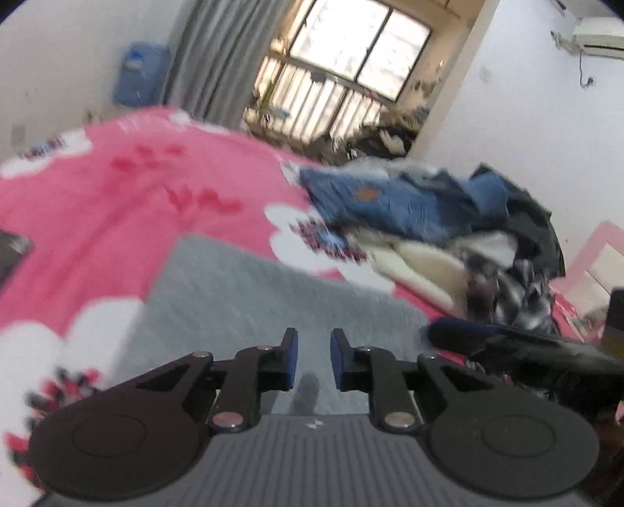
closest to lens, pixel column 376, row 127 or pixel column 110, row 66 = Pixel column 110, row 66.
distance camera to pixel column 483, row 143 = 1.42 m.
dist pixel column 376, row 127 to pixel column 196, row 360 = 2.18 m.
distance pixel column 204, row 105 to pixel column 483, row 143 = 1.67 m.
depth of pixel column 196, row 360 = 0.09 m.
